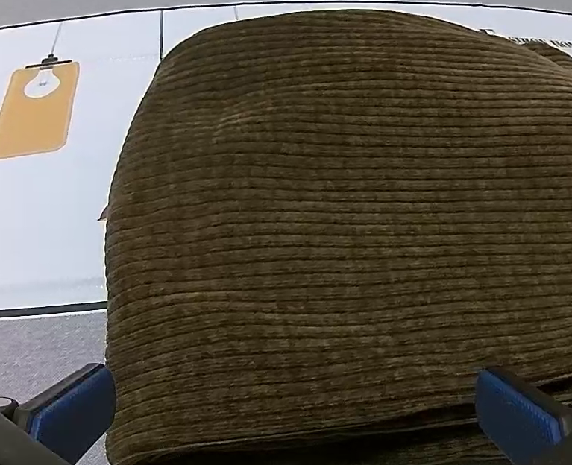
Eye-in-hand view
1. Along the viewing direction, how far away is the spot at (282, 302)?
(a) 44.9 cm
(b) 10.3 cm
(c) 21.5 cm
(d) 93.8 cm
c
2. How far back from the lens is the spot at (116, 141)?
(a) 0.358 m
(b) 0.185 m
a
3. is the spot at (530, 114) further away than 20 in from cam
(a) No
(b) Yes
a
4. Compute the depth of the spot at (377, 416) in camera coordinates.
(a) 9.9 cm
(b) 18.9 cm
b
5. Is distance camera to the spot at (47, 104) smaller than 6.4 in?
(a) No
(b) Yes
a
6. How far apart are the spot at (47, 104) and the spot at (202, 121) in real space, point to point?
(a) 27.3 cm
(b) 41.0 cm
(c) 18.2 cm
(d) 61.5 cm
c
